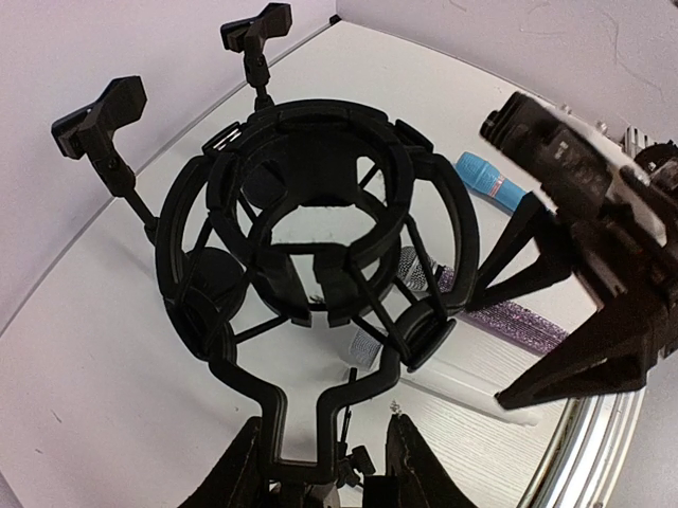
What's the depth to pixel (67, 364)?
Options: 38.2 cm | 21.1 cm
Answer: 38.2 cm
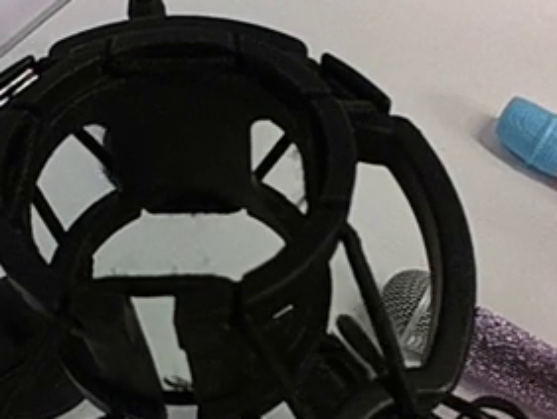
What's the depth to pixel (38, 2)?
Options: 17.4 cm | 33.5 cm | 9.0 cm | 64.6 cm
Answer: 64.6 cm
